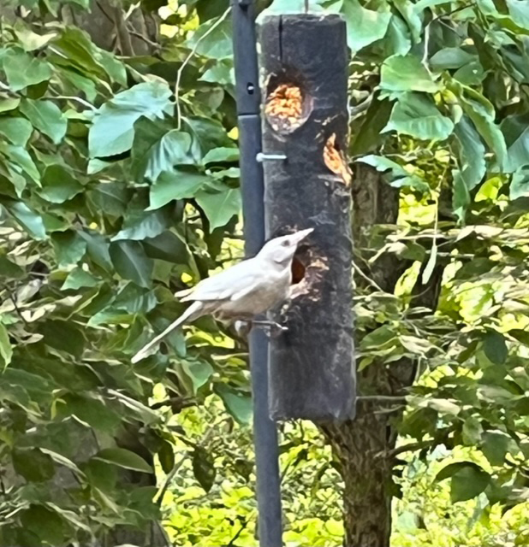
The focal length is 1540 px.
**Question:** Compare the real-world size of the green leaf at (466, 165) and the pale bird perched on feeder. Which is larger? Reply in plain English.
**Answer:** Probably the pale bird perched on feeder.

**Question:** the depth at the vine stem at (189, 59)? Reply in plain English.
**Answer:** Around 5.8 ft.

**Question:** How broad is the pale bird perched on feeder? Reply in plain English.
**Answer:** 0.2 ft or so.

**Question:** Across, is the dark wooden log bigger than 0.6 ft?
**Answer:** No

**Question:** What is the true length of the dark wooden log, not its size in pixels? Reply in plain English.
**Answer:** Best guess, 1.5 ft.

